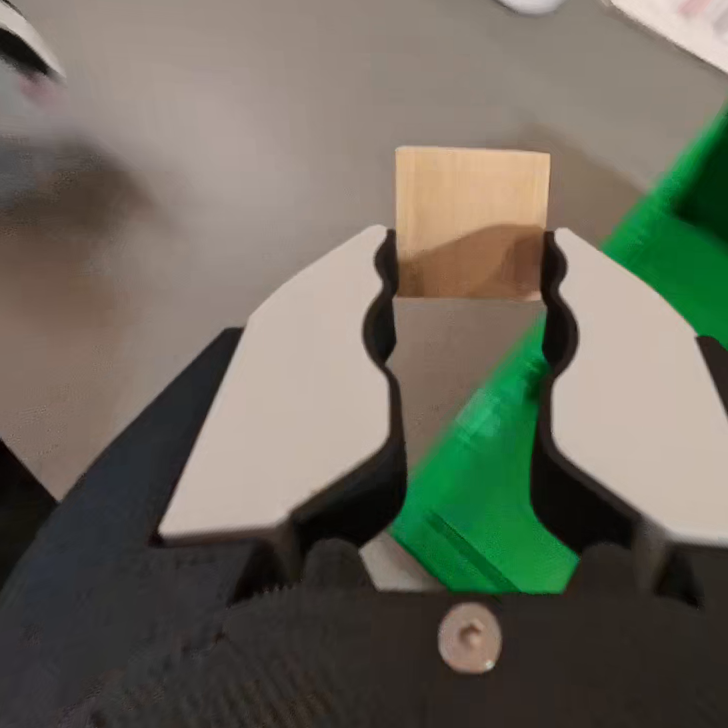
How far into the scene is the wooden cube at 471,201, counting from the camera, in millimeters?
128 mm.
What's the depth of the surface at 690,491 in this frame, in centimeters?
6.6 cm.
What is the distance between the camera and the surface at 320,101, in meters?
0.397 m.
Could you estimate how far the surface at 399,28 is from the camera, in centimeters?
40.4 cm.
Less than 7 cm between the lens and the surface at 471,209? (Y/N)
N.
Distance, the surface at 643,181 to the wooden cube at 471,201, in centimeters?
29.5 cm.
